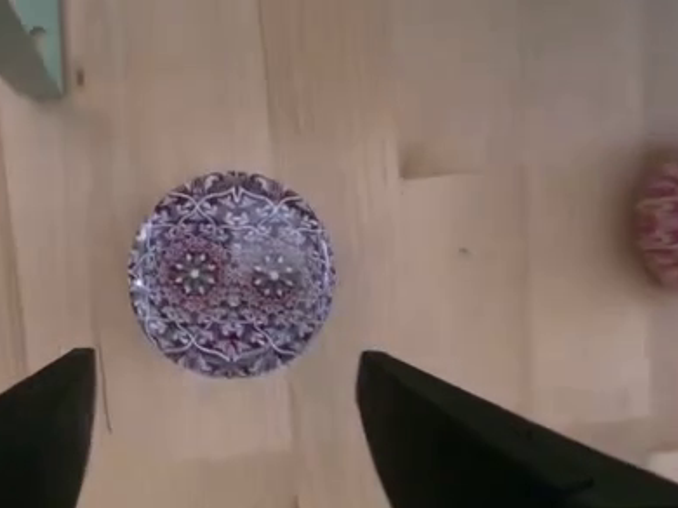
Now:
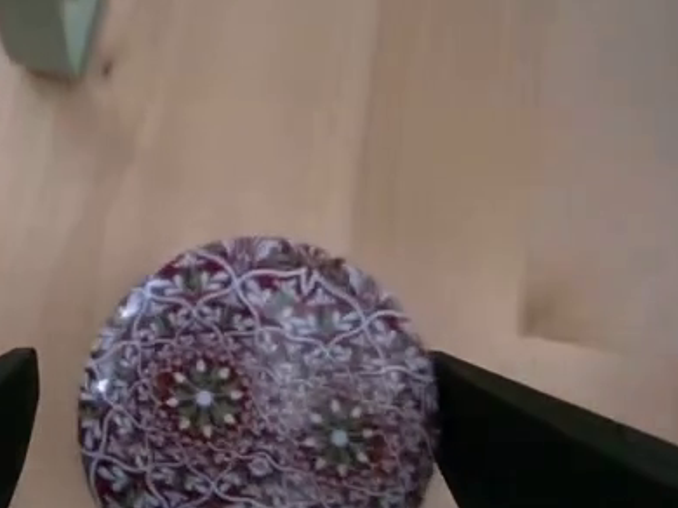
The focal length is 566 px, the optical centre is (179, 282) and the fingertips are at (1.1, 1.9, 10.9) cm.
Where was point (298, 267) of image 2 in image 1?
[230, 187]
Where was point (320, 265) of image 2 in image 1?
[242, 182]
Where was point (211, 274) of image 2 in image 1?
[182, 204]
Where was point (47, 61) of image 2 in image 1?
[39, 87]
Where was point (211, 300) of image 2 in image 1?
[185, 219]
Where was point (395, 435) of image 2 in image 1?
[305, 267]
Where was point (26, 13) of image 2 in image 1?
[14, 56]
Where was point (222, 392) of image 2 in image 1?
[204, 267]
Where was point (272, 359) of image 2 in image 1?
[226, 243]
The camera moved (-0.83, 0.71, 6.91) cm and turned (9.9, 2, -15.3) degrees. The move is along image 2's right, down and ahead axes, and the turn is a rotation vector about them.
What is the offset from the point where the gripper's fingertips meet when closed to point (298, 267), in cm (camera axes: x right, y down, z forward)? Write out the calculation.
In image 1: (230, 187)
Lens distortion: small
Without the rotation = (230, 187) rotated by (-9.9, -2, 15.3) degrees = (220, 299)
Disparity in x = 220 − 298 = -78 px
Pixels from centre = 220 − 179 = 41 px
Depth = (focal length × move right − pixels from centre × move ahead) / disparity = (566 × (-0.83) − 41 × 6.91) / (-78) = (-469.78 − 283.31) / (-78) = -753.09 / (-78) = 9.7 cm
Right of the camera = (x − centre x) × depth / focal length = (298 − 179) × 9.7 / 566 = 2.0 cm
Down from the camera = (y − centre y) × depth / focal length = (267 − 282) × 9.7 / 566 = -0.3 cm
From the fingertips = (right, down, depth) − fingertips = (2.0, -0.3, 9.7) − (1.1, 1.9, 10.9) = (0.9, -2.2, -1.2) cm
Between the fingers? no
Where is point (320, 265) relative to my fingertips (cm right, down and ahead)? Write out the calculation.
In image 1: (242, 182)
Lens distortion: small
Without the rotation = (242, 182) rotated by (-9.9, -2, 15.3) degrees = (232, 297)
Disparity in x = 232 − 320 = -88 px
Pixels from centre = 232 − 179 = 53 px
Depth = (focal length × move right − pixels from centre × move ahead) / disparity = (566 × (-0.83) − 53 × 6.91) / (-88) = (-469.78 − 366.23) / (-88) = -836.01 / (-88) = 9.5 cm
Right of the camera = (x − centre x) × depth / focal length = (320 − 179) × 9.5 / 566 = 2.4 cm
Down from the camera = (y − centre y) × depth / focal length = (265 − 282) × 9.5 / 566 = -0.3 cm
From the fingertips = (right, down, depth) − fingertips = (2.4, -0.3, 9.5) − (1.1, 1.9, 10.9) = (1.3, -2.2, -1.4) cm
Between the fingers? no
